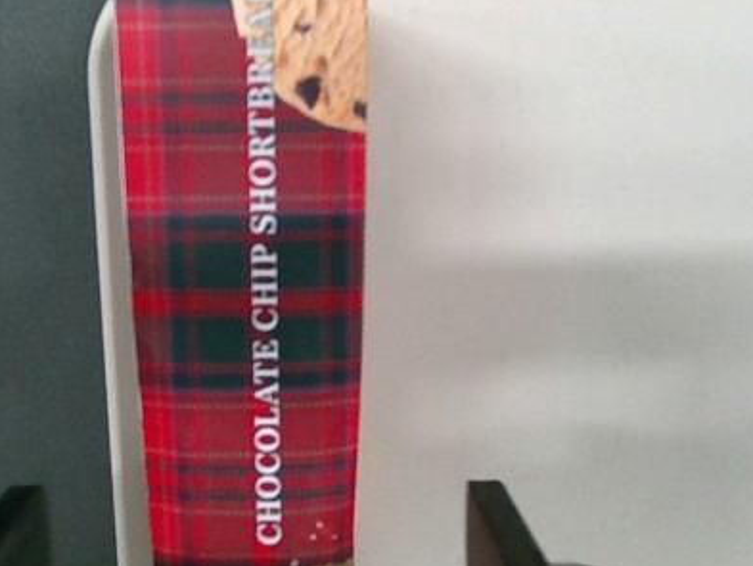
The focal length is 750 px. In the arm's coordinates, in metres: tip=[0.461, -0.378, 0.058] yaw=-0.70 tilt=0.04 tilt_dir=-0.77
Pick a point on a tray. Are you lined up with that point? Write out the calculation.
Tray: pixel (646, 259)
Where the gripper would land: (251, 488)
Offset right in the picture ≈ 0.114 m
Offset up in the picture ≈ 0.038 m
Picture right, in the arm's axes = (cos(yaw), sin(yaw)) = (cos(-0.70), sin(-0.70)) = (0.765, -0.644)
Picture up, in the arm's axes = (-sin(yaw), cos(yaw)) = (0.644, 0.765)
Move = offset right × picture right + offset up × picture up = 0.114 × (0.765, -0.644) + 0.038 × (0.644, 0.765) = (0.112, -0.044) m
Goal = tip + move = (0.461, -0.378) + (0.112, -0.044) = (0.573, -0.422) m
Length of the move = √(0.112² + (-0.044)²) = 0.120 m
Lined up (within 0.02 m)? 0.120 ≥ 0.02, so no
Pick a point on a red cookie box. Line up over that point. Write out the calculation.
Red cookie box: pixel (244, 317)
Where the gripper would land: (251, 488)
Offset right in the picture ≈ 0.000 m
Offset up in the picture ≈ 0.040 m
Picture right, in the arm's axes = (cos(yaw), sin(yaw)) = (cos(-0.70), sin(-0.70)) = (0.765, -0.644)
Picture up, in the arm's axes = (-sin(yaw), cos(yaw)) = (0.644, 0.765)
Move = offset right × picture right + offset up × picture up = 0.000 × (0.765, -0.644) + 0.040 × (0.644, 0.765) = (0.026, 0.031) m
Goal = tip + move = (0.461, -0.378) + (0.026, 0.031) = (0.487, -0.347) m
Length of the move = √(0.026² + 0.031²) = 0.040 m
Already lined up (within 0.02 m)? 0.040 ≥ 0.02, so no
